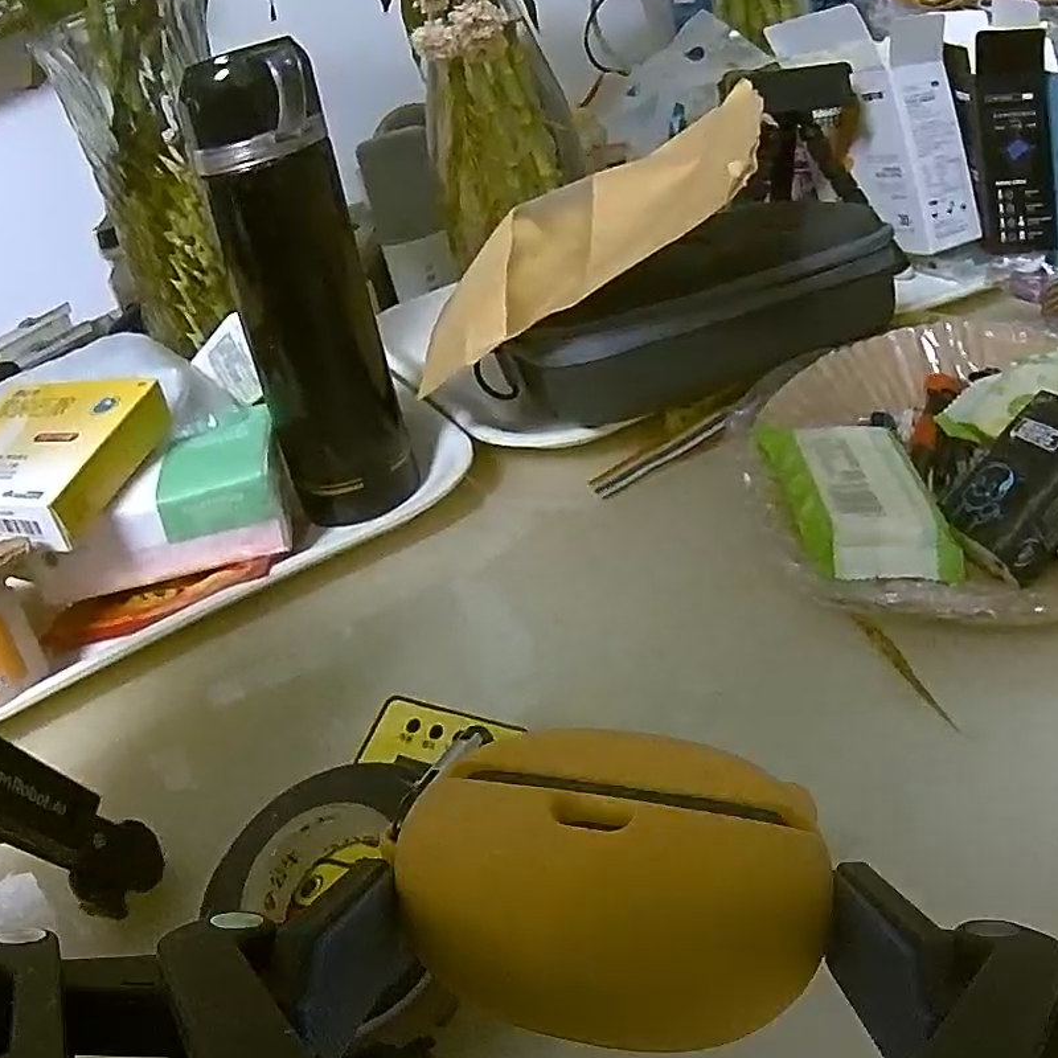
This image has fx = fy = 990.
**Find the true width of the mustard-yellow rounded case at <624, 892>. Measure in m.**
0.059 metres

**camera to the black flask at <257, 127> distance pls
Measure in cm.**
36.7 centimetres

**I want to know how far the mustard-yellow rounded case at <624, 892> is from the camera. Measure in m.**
0.120 metres

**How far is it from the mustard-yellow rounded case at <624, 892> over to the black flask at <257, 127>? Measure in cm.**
38.6 centimetres

